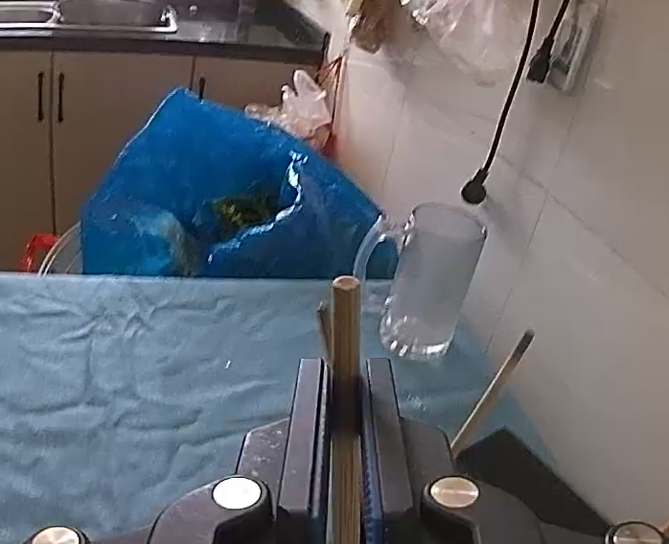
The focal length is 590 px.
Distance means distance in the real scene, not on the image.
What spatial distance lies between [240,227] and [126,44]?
2.366 ft

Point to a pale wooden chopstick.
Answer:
[345, 502]

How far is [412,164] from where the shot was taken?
104.4 cm

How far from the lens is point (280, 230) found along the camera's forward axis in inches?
29.28

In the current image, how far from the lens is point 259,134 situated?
2.933ft

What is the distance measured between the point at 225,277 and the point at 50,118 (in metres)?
0.957

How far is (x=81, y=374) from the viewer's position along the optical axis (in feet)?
1.662

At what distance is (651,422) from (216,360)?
0.455 m

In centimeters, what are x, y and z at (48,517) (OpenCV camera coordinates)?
(-21.2, 18.7, 37.6)

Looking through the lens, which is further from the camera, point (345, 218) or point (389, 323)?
point (345, 218)

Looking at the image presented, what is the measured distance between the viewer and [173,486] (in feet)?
1.418

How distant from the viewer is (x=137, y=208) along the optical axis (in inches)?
32.38

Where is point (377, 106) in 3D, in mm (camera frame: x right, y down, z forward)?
(88, -342, 1189)

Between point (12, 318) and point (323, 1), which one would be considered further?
point (323, 1)

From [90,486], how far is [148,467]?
0.051 metres

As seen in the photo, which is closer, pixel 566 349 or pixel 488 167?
pixel 566 349

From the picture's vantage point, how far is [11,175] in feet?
4.619

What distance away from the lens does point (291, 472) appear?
90 mm
